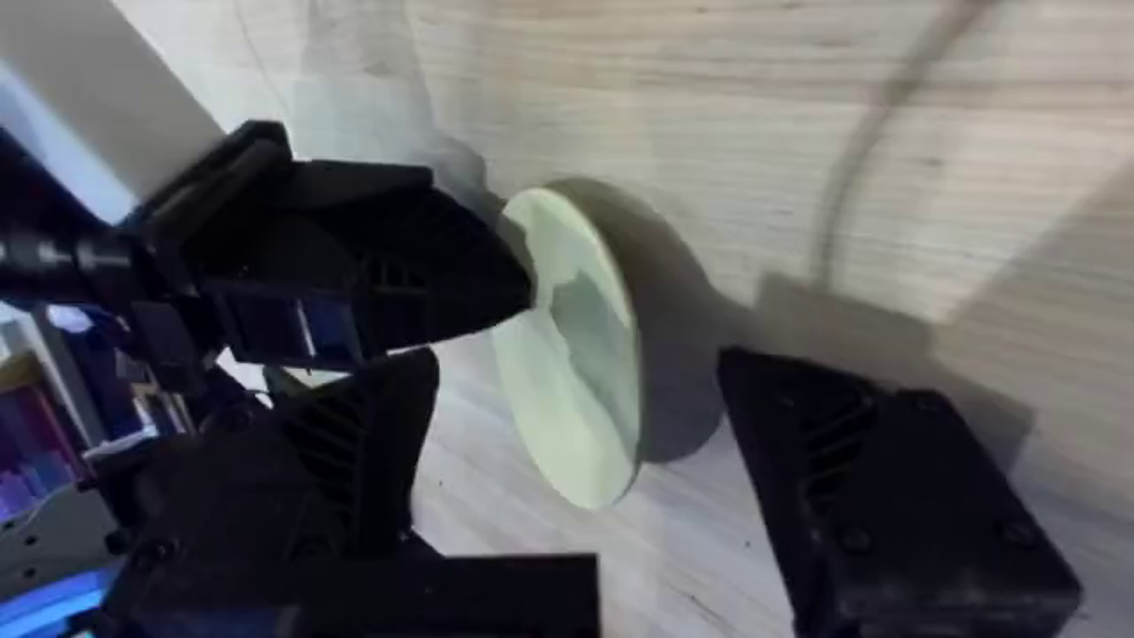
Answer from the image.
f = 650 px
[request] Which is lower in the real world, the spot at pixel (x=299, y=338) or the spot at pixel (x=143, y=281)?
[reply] spot at pixel (x=299, y=338)
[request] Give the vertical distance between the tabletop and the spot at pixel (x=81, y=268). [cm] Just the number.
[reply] 13.0
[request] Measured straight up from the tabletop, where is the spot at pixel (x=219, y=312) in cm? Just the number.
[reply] 10.5
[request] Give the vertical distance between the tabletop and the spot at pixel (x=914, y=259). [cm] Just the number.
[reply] 0.0
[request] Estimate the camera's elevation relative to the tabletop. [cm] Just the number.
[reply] 15.9
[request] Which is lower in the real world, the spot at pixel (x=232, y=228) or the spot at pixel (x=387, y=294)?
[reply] spot at pixel (x=387, y=294)
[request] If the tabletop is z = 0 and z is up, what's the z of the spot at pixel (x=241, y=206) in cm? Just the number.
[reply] 8.5
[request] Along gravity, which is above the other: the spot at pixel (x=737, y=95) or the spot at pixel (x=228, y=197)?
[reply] spot at pixel (x=228, y=197)
